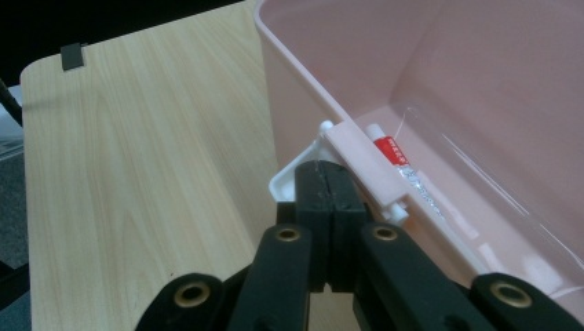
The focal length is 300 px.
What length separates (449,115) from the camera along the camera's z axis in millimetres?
253

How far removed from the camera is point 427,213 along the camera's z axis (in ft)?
0.23

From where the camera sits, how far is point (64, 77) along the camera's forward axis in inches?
12.12

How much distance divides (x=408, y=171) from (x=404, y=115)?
7.5cm

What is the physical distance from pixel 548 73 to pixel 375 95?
11.8 cm

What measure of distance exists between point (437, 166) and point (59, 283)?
0.28 meters

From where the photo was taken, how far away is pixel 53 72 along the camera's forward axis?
0.31m

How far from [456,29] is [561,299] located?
190 mm

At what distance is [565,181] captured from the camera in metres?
0.19

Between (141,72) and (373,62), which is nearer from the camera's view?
(373,62)

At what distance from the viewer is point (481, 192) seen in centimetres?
22.8

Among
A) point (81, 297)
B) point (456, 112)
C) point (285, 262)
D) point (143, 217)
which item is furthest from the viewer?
point (456, 112)

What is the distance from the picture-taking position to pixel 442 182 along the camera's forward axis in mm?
233

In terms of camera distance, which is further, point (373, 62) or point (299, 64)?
point (373, 62)

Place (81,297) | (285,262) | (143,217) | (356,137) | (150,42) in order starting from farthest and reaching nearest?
(150,42) > (143,217) > (81,297) > (356,137) > (285,262)

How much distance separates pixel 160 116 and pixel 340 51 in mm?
174

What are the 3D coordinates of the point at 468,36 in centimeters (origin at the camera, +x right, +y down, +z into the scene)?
(12.6, -9.1, 21.1)

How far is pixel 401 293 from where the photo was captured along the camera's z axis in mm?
52

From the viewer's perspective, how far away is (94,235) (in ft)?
0.70

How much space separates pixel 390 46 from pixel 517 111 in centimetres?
9.8

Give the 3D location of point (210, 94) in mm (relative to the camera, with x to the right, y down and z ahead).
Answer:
(-79, -69, 291)

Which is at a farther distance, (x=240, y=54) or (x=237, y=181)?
(x=240, y=54)

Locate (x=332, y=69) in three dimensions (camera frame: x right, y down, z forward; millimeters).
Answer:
(29, -68, 213)
